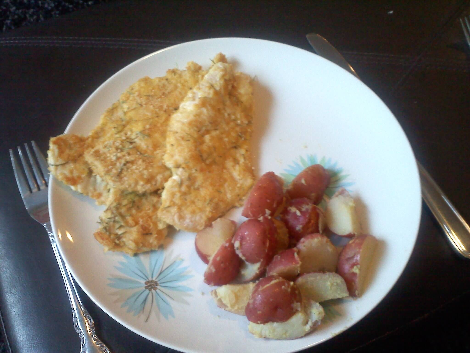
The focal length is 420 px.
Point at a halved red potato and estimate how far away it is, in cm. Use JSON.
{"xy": [291, 324], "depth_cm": 28.4}
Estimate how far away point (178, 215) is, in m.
0.337
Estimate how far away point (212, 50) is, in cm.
41.6
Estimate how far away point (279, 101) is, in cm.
39.4
